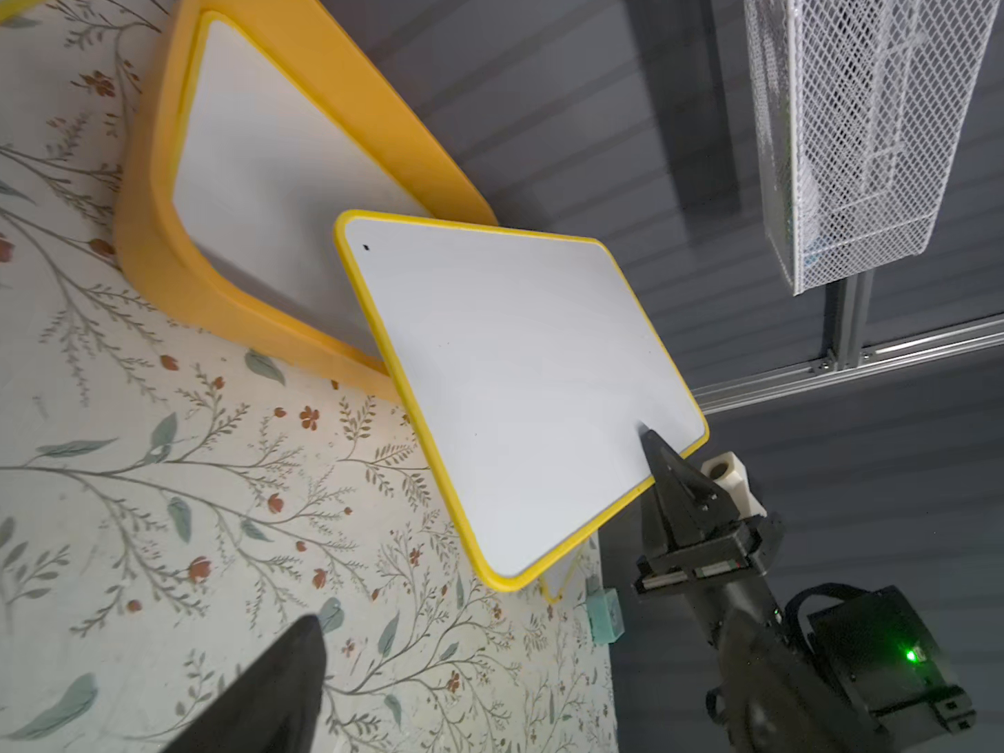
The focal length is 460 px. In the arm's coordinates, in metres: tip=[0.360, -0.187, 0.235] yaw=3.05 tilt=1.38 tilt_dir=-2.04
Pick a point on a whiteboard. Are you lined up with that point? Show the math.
Whiteboard: pixel (527, 359)
Where the gripper would land, going straight down: (5, 696)
Gap right in the picture: about 0.109 m
Gap up in the picture: about 0.171 m
Picture right, in the arm's axes = (cos(yaw), sin(yaw)) = (cos(3.05), sin(3.05)) = (-0.996, 0.091)
Picture up, in the arm's axes = (-sin(yaw), cos(yaw)) = (-0.091, -0.996)
Move = gap right * picture right + gap up * picture up = 0.109 * (-0.996, 0.091) + 0.171 * (-0.091, -0.996) = (-0.124, -0.160) m
Target = tip + move = (0.360, -0.187) + (-0.124, -0.160) = (0.236, -0.347) m
Distance to move = sqrt((-0.124)^2 + (-0.160)^2) = 0.202 m
Lined up (within 0.02 m)? 0.202 >= 0.02, so no
